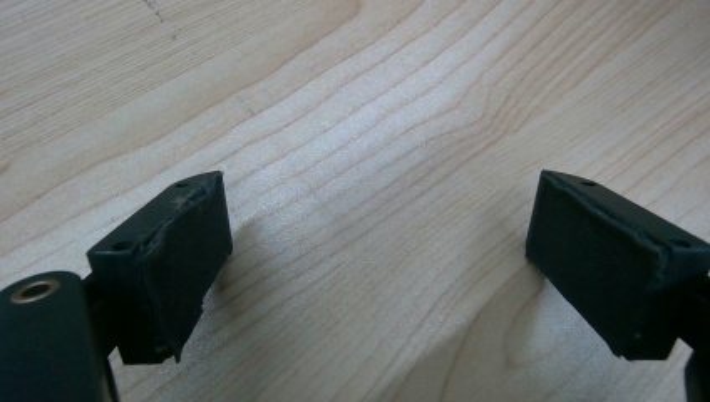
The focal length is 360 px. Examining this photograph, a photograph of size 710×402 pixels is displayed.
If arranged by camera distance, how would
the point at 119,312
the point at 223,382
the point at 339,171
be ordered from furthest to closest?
the point at 339,171 > the point at 223,382 > the point at 119,312

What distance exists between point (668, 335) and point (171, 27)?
0.17 meters

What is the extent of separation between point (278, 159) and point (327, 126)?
19 mm

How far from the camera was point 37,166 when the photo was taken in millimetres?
108

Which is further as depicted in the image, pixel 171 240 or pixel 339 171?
pixel 339 171

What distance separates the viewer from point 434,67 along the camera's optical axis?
126 mm

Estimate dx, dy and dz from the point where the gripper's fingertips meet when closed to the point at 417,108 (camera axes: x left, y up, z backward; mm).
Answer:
(-11, 32, -7)

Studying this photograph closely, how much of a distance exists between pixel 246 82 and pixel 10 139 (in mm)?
74

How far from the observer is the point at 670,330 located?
0.206ft

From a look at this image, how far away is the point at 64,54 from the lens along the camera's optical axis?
0.415 feet

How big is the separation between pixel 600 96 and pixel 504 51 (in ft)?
0.12

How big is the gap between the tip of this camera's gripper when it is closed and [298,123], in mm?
39

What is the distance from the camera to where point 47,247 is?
9.8 cm

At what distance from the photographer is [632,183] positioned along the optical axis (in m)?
0.11

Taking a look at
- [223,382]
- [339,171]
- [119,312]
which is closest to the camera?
[119,312]

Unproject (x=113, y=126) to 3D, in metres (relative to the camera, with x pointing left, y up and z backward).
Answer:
(0.077, 0.024, -0.115)

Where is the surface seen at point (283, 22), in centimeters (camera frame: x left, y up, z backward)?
(2.6, 6.6, -13.4)

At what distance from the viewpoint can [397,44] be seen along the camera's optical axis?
0.426ft

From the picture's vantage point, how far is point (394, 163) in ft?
0.36

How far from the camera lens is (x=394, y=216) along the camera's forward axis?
0.10 m

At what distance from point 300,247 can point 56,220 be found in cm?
7.0

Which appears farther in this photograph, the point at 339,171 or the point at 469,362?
the point at 339,171

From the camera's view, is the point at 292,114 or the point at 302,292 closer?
the point at 302,292

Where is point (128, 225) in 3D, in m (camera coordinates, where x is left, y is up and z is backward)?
(0.042, -0.004, -0.067)

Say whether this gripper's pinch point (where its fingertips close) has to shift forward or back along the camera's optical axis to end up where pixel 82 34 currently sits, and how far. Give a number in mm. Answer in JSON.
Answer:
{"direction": "forward", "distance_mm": 19}

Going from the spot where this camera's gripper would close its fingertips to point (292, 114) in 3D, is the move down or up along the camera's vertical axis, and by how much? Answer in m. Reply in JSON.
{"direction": "up", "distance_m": 0.030}

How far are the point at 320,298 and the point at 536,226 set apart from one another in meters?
0.06
